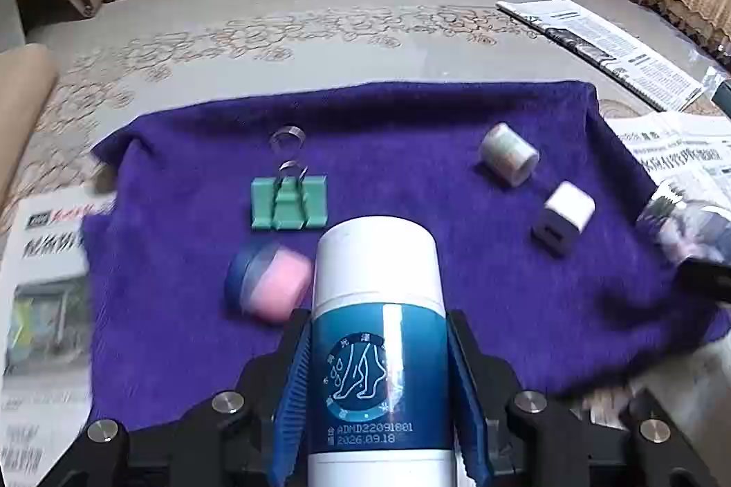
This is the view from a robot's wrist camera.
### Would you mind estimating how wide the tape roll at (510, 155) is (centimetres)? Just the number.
3.9

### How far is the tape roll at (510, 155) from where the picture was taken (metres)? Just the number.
0.256

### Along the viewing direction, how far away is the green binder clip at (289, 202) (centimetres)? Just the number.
23.0

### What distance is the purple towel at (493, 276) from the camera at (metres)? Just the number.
0.225

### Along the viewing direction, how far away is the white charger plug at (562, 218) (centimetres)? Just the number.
22.6

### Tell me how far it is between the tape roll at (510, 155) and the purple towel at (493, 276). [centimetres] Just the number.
8.0

